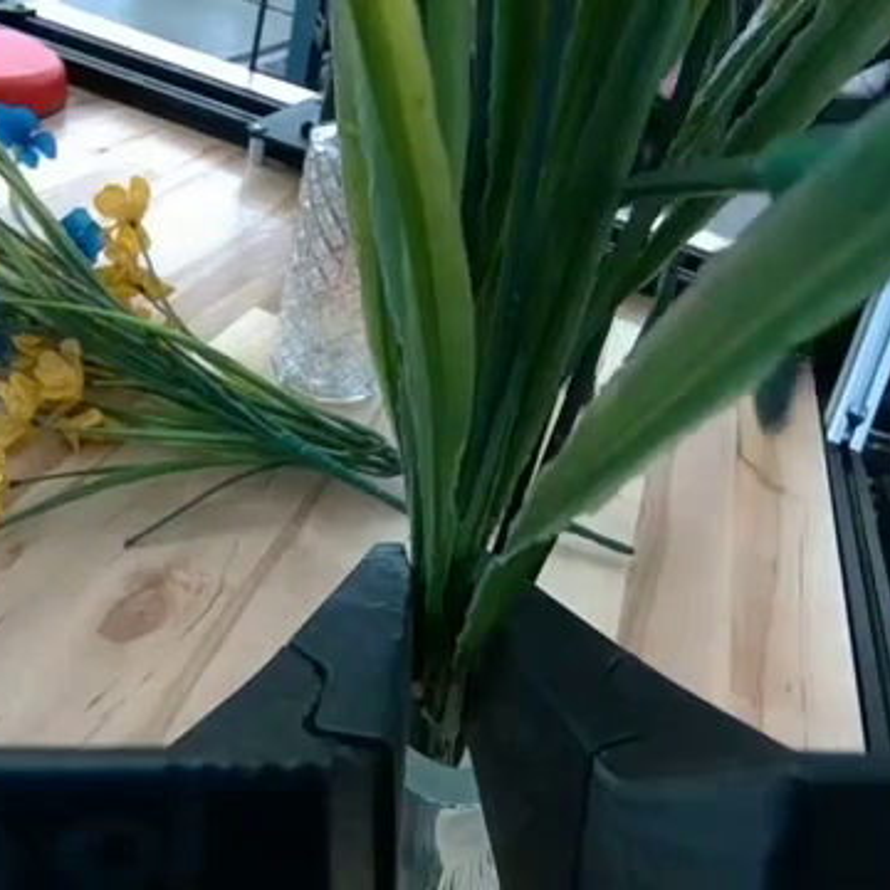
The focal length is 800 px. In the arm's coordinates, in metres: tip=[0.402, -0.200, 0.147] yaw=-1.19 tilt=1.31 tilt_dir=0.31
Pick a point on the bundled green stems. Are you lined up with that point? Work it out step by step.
Bundled green stems: pixel (433, 535)
Where the gripper would land if lowered straight down: (441, 592)
Gap right in the image ≈ -0.007 m
Gap up in the image ≈ -0.008 m (as if seen from straight overhead; perspective puts the point's pixel above the landing spot)
Image right, in the arm's axes = (cos(yaw), sin(yaw)) = (cos(-1.19), sin(-1.19)) = (0.372, -0.928)
Image up, in the arm's axes = (-sin(yaw), cos(yaw)) = (0.928, 0.372)
Move = gap right × image right + gap up × image up = -0.007 × (0.372, -0.928) + (-0.008) × (0.928, 0.372) = (-0.010, 0.004) m
New position = tip + move = (0.402, -0.200) + (-0.010, 0.004) = (0.392, -0.196) m
Distance to move = √((-0.010)² + 0.004²) = 0.011 m
Lined up (within 0.02 m)? 0.011 < 0.02, so yes
